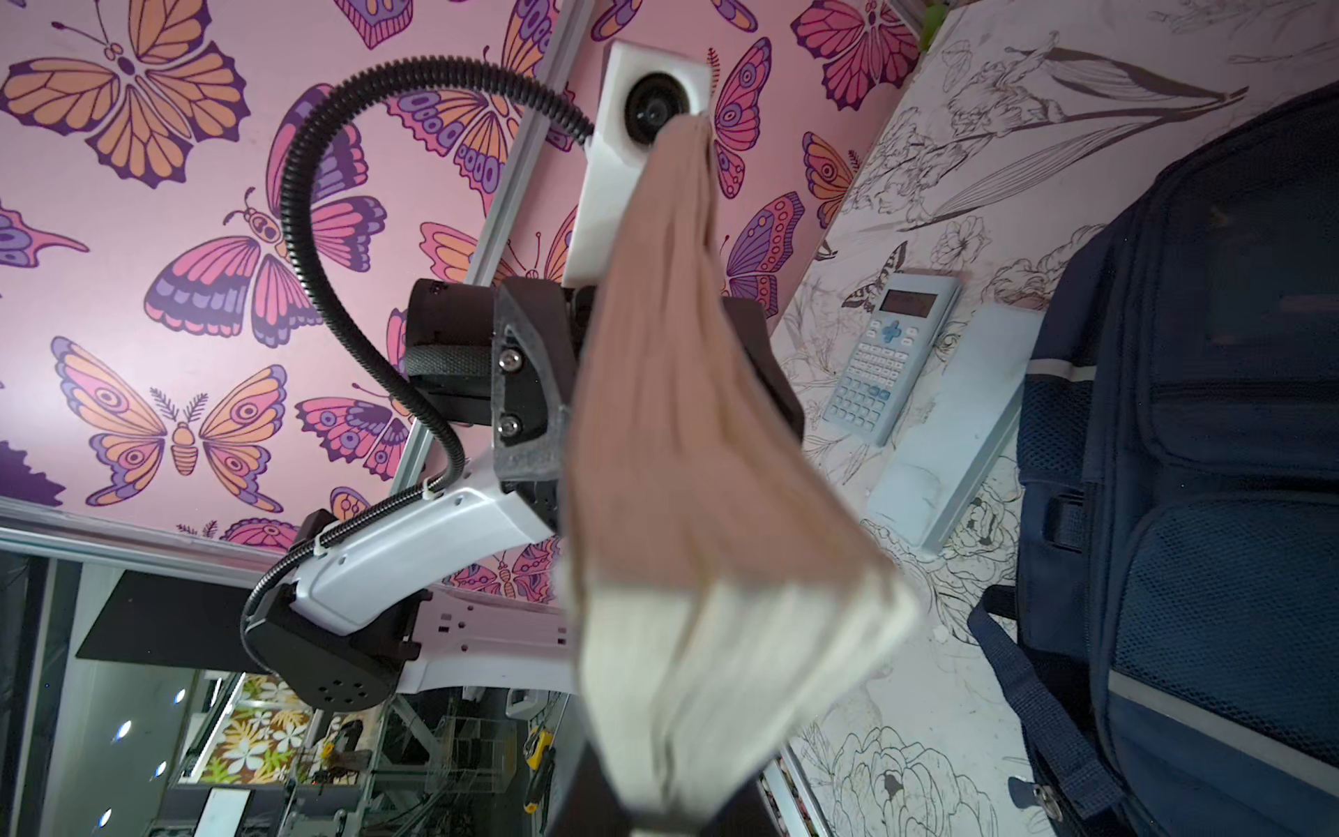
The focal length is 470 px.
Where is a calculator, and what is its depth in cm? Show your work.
Pixel: (887, 353)
Edge pixels: (861, 335), (922, 366)
Size in the image = sqrt((922 - 861)^2 + (366 - 335)^2) = 68 px
Actual size ≈ 7.2 cm
Depth = focal length * actual size / size in the image = 470 * 7.2 / 68 = 49.8 cm
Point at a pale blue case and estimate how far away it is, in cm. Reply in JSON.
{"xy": [950, 427], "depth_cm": 38.5}
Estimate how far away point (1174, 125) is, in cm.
33.6
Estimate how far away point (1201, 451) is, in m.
0.23
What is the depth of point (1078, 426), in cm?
29.8
